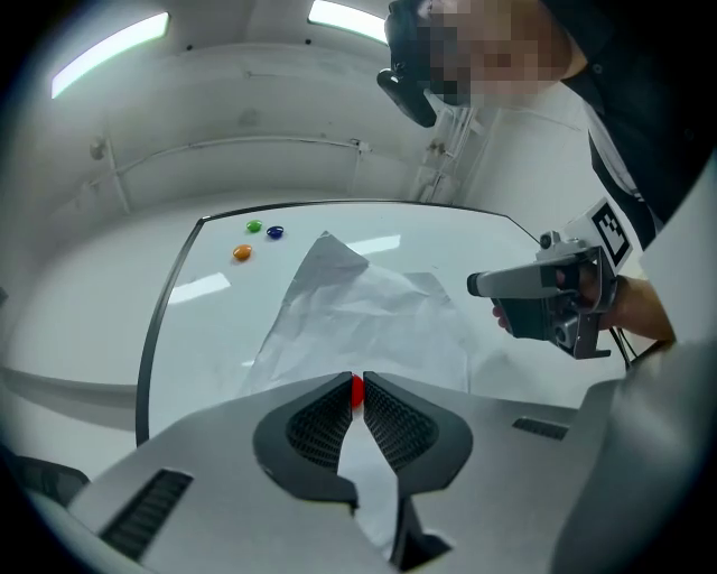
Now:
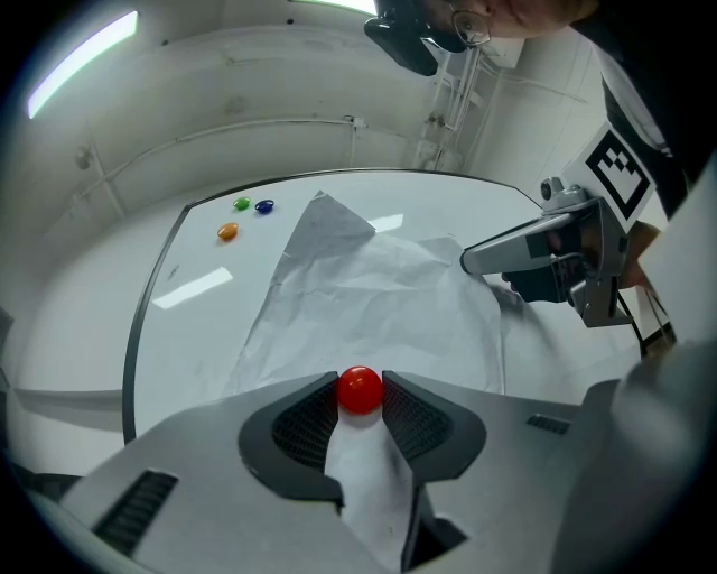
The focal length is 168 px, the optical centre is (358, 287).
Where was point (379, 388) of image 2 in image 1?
[362, 389]
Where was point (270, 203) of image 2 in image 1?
[280, 229]
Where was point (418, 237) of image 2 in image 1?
[405, 269]
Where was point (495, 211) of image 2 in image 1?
[482, 242]
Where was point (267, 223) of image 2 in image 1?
[277, 248]
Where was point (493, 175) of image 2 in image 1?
[487, 203]
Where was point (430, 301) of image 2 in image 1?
[410, 325]
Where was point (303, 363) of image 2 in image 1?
[305, 369]
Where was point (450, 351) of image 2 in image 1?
[424, 366]
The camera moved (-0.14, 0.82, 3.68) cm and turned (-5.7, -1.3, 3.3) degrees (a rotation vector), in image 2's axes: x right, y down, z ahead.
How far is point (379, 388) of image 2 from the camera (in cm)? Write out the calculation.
In image 1: (362, 389)
Lens distortion: too large to triangulate
Depth ~ 10.6 cm
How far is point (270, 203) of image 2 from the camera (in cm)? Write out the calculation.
In image 1: (280, 229)
Lens distortion: too large to triangulate
Depth ~ 21.5 cm
